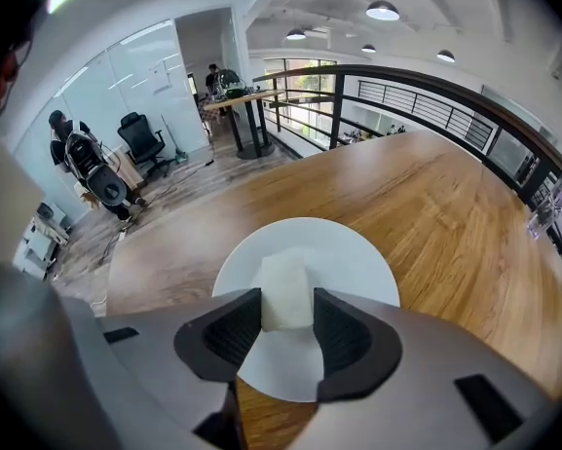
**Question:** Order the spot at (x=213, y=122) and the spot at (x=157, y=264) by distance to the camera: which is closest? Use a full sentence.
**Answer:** Looking at the spot at (x=213, y=122) and the spot at (x=157, y=264), the camera sits closer to the spot at (x=157, y=264).

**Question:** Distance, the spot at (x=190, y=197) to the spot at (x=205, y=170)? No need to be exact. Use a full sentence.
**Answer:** Between the spot at (x=190, y=197) and the spot at (x=205, y=170), the distance is 52 cm.

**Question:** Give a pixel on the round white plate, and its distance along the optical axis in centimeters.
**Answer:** (x=357, y=256), 12 cm

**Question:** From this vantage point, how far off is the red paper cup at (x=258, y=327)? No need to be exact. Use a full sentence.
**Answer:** I can't answer that: there isn't a red paper cup in the photo.

